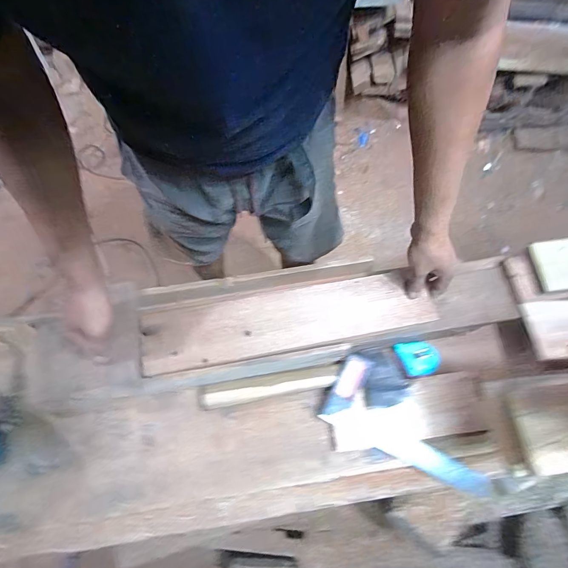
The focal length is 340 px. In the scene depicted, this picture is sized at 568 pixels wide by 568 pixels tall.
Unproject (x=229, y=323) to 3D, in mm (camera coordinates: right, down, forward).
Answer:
(-92, 70, 574)

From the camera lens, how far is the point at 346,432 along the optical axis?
57.0 centimetres

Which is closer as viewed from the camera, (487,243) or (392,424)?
(392,424)

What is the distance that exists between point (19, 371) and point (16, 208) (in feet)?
4.408

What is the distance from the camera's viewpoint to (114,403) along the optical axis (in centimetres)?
58.7

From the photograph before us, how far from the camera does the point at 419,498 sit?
2.125ft

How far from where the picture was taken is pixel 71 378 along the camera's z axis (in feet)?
1.973

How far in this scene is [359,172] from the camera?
1593 millimetres

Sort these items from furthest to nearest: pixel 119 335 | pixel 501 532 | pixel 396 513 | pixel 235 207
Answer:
pixel 501 532 > pixel 396 513 > pixel 235 207 > pixel 119 335

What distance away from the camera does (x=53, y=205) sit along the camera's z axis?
1.412 ft

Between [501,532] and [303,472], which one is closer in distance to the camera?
[303,472]

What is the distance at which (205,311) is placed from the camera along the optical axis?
0.589 m

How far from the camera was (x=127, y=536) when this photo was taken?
0.565 m

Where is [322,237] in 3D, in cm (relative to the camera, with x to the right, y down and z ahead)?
(8.8, -10.3, 77.3)

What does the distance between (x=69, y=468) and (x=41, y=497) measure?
0.188 feet

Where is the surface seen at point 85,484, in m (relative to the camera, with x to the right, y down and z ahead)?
(-0.331, 0.337, 0.537)

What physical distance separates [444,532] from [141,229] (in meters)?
1.425

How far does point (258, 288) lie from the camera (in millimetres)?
604

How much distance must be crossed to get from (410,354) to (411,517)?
1.156 feet

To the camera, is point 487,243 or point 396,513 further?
point 487,243

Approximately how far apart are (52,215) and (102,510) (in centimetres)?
46.6

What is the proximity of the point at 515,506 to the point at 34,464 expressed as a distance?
3.293 feet

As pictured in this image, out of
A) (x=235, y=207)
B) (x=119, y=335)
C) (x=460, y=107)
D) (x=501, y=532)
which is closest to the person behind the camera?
(x=460, y=107)
